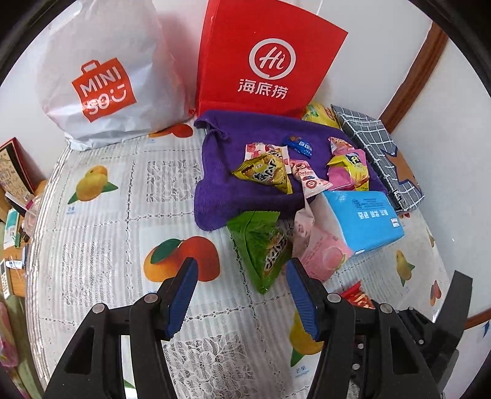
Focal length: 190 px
Would you say the green snack packet @ <264, 249> is wider than 0.13 m?
Answer:
nope
I'd like to know which is nearer the camera: the red paper bag @ <264, 61> or the purple towel @ <215, 190>.
Answer:
purple towel
Distance, the purple towel @ <215, 190> to the red paper bag @ <264, 61>? Report lengths in meters. Leave out the unit.
Answer:
0.248
How far back from the lens is the green snack packet @ <264, 249>? Report lengths in meters. Leave out the unit.
Answer:
0.181
